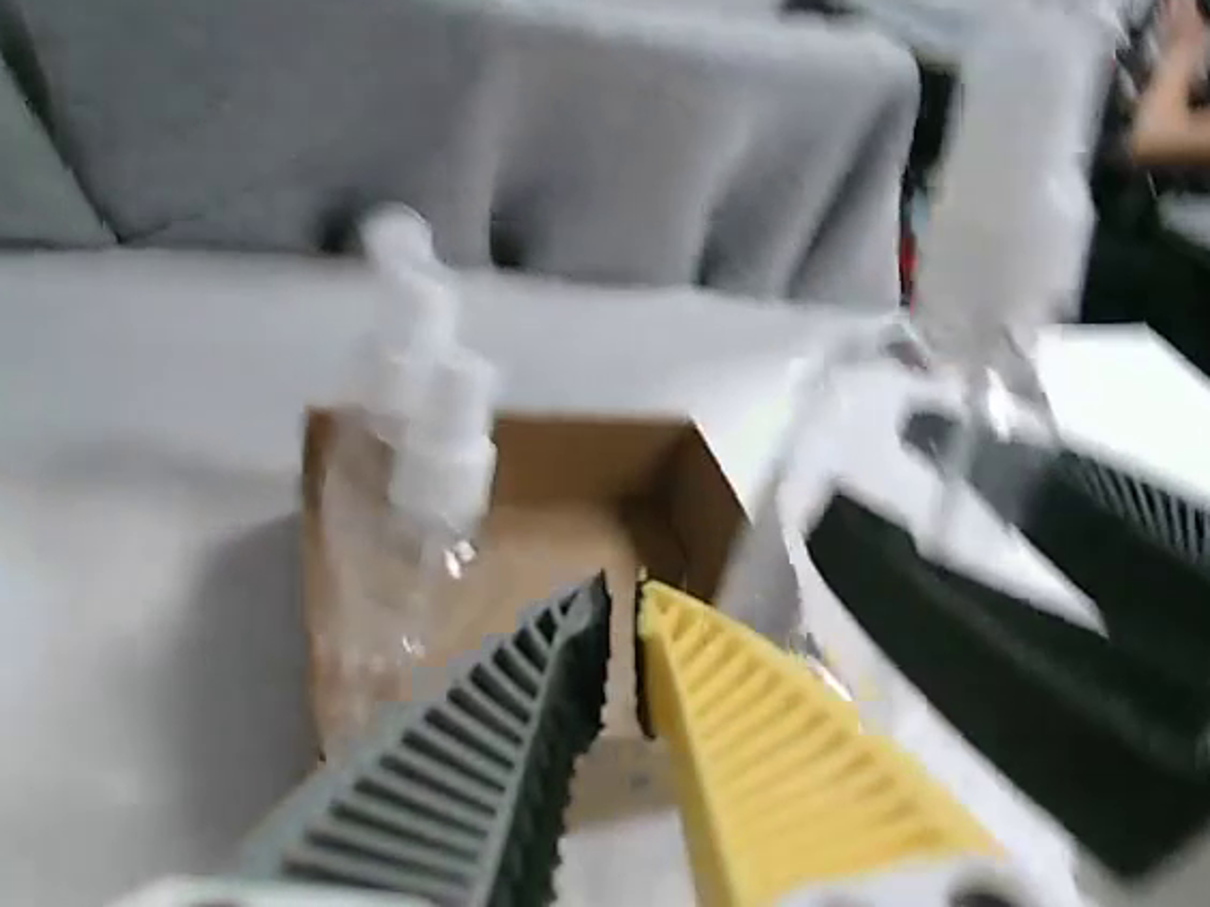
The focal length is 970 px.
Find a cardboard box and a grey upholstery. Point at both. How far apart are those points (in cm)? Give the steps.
Cardboard box: pixel (623, 498), depth: about 41.8 cm
Grey upholstery: pixel (249, 76), depth: about 41.7 cm
Offset across the image: about 24.2 cm
Depth offset = 41.8 - 41.7 = 0.1 cm
Straight-line distance = sqrt(offset across the image^2 + depth offset^2) = sqrt(24.2^2 + 0.1^2) = 24.2 cm
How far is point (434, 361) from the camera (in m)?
0.232
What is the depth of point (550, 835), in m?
0.092
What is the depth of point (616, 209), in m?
0.538
